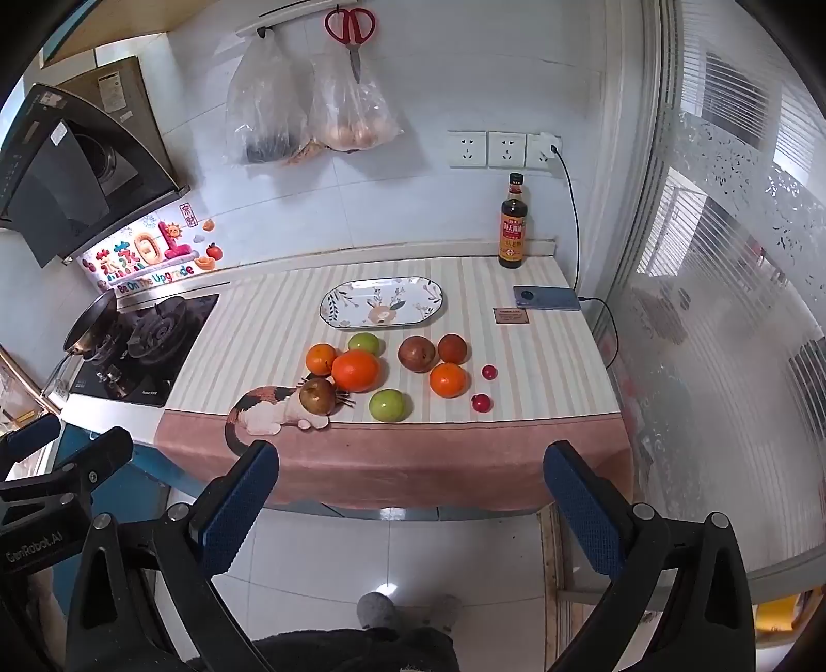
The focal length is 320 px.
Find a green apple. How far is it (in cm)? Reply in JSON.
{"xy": [388, 402], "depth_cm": 51.3}
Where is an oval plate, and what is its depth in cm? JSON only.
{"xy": [382, 302], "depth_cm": 72.5}
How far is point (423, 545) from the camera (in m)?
1.034
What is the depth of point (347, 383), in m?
0.550
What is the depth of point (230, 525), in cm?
7.0
